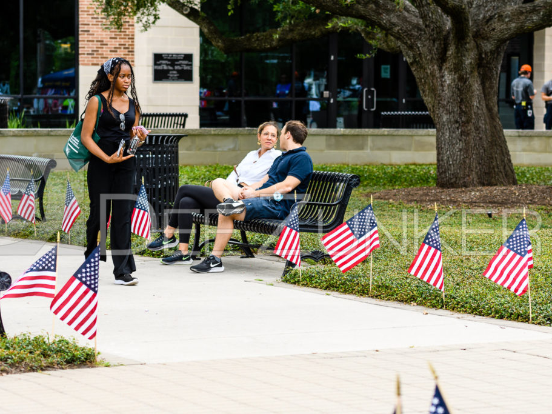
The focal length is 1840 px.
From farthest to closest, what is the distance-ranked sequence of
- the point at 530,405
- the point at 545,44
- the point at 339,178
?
the point at 545,44, the point at 339,178, the point at 530,405

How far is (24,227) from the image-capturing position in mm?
22686

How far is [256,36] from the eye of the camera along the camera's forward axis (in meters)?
35.3

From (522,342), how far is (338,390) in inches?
101

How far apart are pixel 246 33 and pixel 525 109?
817 cm

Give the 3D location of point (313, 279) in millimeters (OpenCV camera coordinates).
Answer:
(329, 631, 16065)

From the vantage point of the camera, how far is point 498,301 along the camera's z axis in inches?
548

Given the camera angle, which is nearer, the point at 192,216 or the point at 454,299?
the point at 454,299

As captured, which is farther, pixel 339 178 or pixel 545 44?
pixel 545 44

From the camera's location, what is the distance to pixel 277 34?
34751 millimetres

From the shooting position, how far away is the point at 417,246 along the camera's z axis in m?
20.1

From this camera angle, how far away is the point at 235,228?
17514 mm

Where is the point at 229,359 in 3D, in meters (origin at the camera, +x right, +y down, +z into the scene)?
(-0.28, 0.90, 10.90)

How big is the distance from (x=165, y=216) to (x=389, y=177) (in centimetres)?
1587

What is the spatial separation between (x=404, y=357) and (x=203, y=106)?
38478 mm

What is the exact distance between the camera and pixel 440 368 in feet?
34.6

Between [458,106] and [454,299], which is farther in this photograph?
[458,106]

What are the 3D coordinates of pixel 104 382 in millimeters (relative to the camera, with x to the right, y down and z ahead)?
(-916, 939, 9800)

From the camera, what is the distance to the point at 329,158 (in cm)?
4088

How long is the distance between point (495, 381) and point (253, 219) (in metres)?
7.38

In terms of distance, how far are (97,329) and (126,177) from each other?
4041 millimetres

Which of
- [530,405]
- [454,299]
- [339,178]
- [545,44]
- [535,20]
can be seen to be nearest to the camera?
[530,405]

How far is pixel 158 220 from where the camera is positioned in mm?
20493
